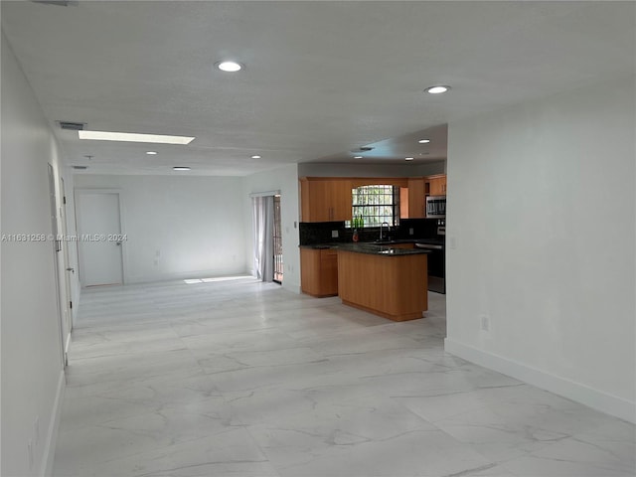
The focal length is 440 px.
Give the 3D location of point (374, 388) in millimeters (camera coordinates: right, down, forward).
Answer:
(467, 1244, 3633)

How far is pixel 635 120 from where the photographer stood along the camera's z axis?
9.24ft

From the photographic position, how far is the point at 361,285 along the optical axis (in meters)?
6.38

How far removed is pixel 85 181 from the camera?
891 cm

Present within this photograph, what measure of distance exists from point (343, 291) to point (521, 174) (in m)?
3.78

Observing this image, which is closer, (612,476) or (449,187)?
(612,476)

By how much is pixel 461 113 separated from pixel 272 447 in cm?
308

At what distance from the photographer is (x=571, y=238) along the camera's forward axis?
127 inches

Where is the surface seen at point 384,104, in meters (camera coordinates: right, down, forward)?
(0.53, -1.08, 3.53)

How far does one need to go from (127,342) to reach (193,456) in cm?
287

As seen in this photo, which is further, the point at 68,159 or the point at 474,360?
the point at 68,159

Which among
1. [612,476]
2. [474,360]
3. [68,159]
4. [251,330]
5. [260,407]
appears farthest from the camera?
[68,159]

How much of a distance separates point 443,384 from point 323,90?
2553 millimetres

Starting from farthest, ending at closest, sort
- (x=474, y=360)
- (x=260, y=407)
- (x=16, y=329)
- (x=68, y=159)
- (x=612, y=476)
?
(x=68, y=159) → (x=474, y=360) → (x=260, y=407) → (x=612, y=476) → (x=16, y=329)

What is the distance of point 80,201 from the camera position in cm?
888

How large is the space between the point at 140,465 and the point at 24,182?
5.72 ft

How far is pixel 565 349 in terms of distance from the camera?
3330 millimetres

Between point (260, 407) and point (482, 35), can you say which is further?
point (260, 407)

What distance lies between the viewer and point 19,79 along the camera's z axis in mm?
2391

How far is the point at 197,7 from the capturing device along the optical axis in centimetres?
180

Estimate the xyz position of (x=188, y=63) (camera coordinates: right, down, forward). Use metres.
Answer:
(-0.73, -0.99, 2.47)

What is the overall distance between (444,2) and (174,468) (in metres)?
2.78

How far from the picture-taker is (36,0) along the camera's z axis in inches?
67.0
